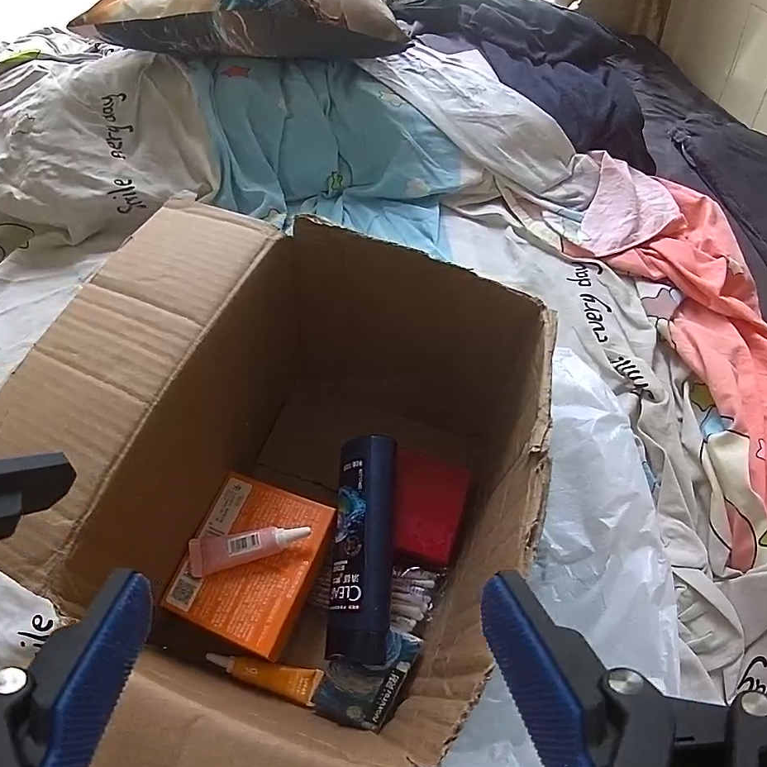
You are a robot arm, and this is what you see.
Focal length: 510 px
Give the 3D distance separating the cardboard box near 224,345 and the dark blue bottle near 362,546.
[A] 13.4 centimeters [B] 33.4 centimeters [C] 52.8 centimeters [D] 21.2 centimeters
A
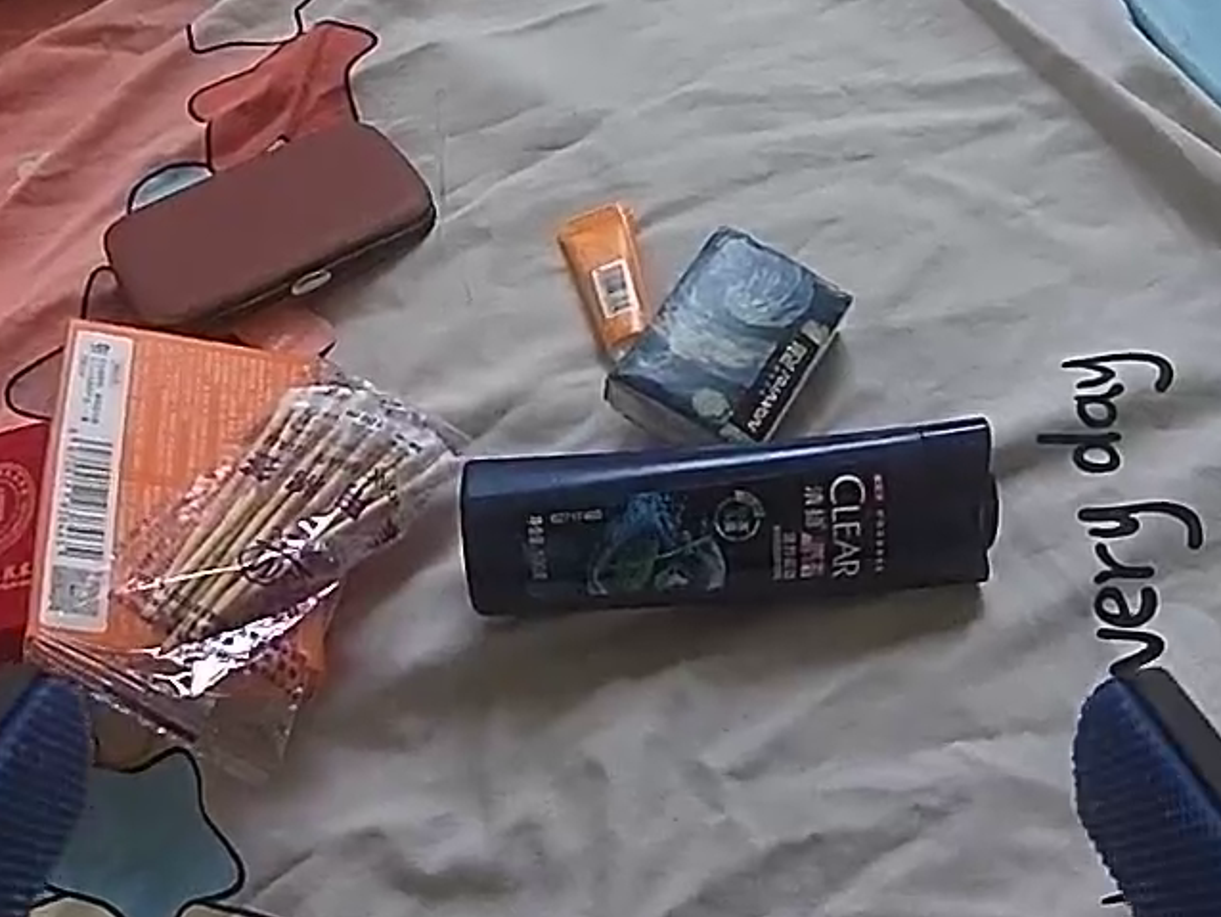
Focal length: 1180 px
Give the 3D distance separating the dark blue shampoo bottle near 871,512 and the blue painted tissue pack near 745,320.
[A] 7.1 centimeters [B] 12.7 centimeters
A
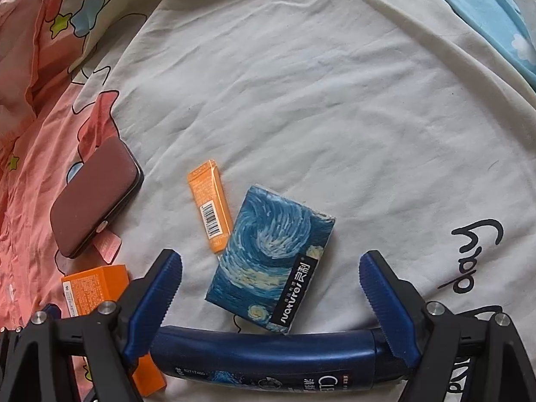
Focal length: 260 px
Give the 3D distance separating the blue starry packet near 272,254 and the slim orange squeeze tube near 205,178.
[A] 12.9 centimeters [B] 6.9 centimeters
B
